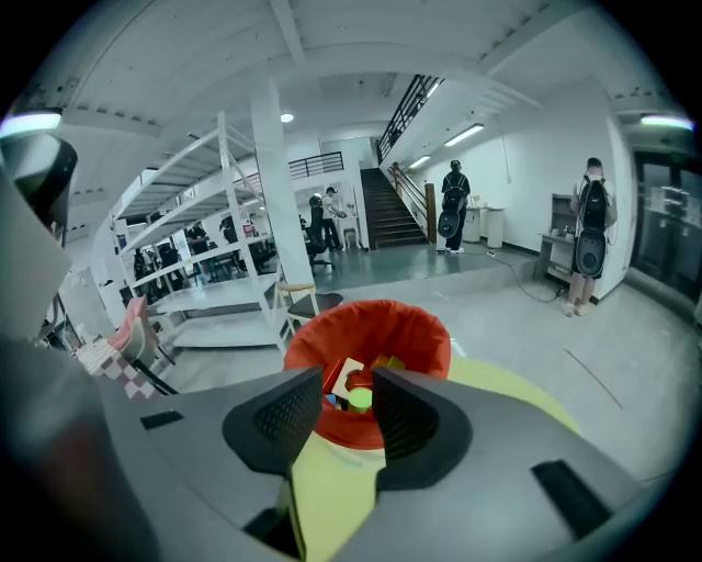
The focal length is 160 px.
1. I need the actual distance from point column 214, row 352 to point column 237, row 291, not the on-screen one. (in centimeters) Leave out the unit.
85.5
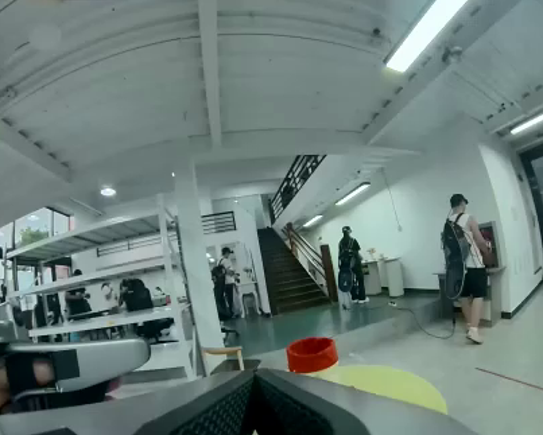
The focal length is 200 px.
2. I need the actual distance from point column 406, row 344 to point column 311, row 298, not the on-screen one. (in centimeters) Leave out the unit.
235.3
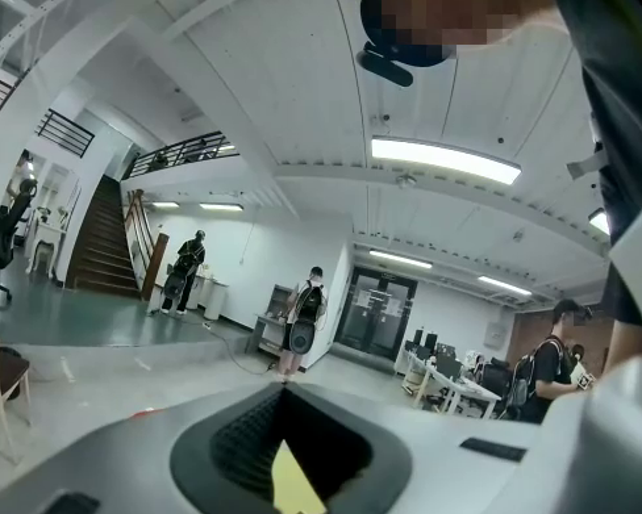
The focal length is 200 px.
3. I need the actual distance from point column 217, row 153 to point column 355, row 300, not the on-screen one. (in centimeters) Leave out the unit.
485.0
